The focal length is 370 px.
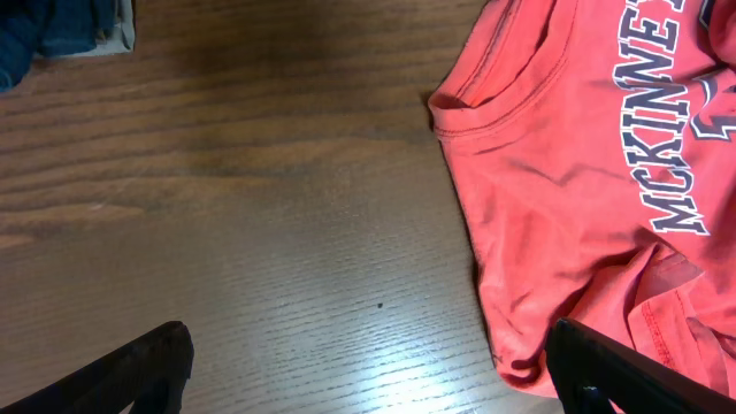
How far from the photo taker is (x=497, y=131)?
9.36 inches

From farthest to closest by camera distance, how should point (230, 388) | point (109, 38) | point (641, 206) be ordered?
point (641, 206) > point (230, 388) > point (109, 38)

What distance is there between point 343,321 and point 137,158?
157 millimetres

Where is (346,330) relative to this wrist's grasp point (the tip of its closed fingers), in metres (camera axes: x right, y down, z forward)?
(-0.014, 0.045, 0.142)

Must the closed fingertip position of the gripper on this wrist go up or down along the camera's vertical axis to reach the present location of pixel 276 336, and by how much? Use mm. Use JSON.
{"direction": "down", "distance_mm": 46}

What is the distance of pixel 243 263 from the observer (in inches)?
8.92

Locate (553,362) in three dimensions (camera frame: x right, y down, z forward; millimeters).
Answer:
(46, 39, 94)

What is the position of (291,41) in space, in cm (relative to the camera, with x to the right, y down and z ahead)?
(-4.8, -9.9, 22.3)

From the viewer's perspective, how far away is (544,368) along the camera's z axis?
245 millimetres

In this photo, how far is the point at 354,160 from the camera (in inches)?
9.14

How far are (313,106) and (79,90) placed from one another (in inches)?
5.15

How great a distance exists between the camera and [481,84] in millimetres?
237

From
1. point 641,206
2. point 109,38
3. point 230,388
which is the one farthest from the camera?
point 641,206

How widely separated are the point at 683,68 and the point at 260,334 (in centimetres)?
33.4

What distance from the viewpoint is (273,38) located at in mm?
222

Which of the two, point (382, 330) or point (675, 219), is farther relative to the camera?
point (675, 219)

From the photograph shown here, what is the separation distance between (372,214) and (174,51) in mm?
150

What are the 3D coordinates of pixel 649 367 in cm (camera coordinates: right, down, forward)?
(5.2, 3.0, 6.8)

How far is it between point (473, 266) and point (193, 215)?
17.8 centimetres

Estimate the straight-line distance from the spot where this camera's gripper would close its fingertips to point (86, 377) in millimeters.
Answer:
58

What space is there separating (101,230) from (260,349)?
116mm

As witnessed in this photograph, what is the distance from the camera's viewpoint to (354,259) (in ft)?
0.774

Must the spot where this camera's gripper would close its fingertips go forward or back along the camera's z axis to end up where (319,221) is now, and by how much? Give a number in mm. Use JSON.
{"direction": "forward", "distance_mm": 136}

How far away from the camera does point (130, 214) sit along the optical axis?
8.51 inches

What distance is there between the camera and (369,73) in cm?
23.0

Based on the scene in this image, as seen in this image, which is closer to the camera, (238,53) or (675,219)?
(238,53)
